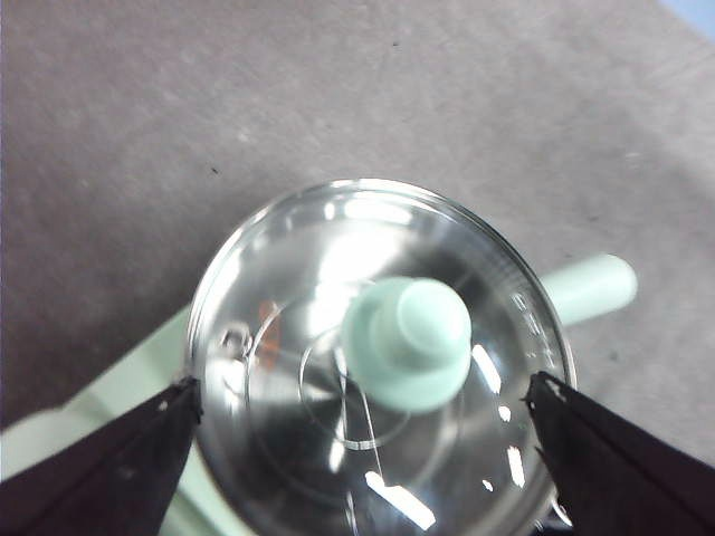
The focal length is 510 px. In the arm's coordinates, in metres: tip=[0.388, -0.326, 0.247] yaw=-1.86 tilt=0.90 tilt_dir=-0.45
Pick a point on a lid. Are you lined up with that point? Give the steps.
Lid: at (380, 370)
Going straight down, the gripper lands at: (326, 451)
Error right in the picture ≈ 0.013 m
Error up in the picture ≈ 0.022 m
Picture right, in the arm's axes = (cos(yaw), sin(yaw)) = (cos(-1.86), sin(-1.86)) = (-0.285, -0.958)
Picture up, in the arm's axes = (-sin(yaw), cos(yaw)) = (0.958, -0.285)
Move = error right × picture right + error up × picture up = 0.013 × (-0.285, -0.958) + 0.022 × (0.958, -0.285) = (0.017, -0.019) m
New position = tip + move = (0.388, -0.326) + (0.017, -0.019) = (0.405, -0.345) m
Distance to move = √(0.017² + (-0.019)²) = 0.025 m
Lined up (within 0.02 m)? 0.025 ≥ 0.02, so no
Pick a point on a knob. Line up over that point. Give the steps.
Knob: at (408, 341)
Going straight down, the gripper lands at: (326, 451)
Error right in the picture ≈ 0.018 m
Error up in the picture ≈ 0.025 m
Picture right, in the arm's axes = (cos(yaw), sin(yaw)) = (cos(-1.86), sin(-1.86)) = (-0.285, -0.958)
Picture up, in the arm's axes = (-sin(yaw), cos(yaw)) = (0.958, -0.285)
Move = error right × picture right + error up × picture up = 0.018 × (-0.285, -0.958) + 0.025 × (0.958, -0.285) = (0.019, -0.024) m
New position = tip + move = (0.388, -0.326) + (0.019, -0.024) = (0.407, -0.350) m
Distance to move = √(0.019² + (-0.024)²) = 0.031 m
Lined up before the move (within 0.02 m)? 0.031 ≥ 0.02, so no
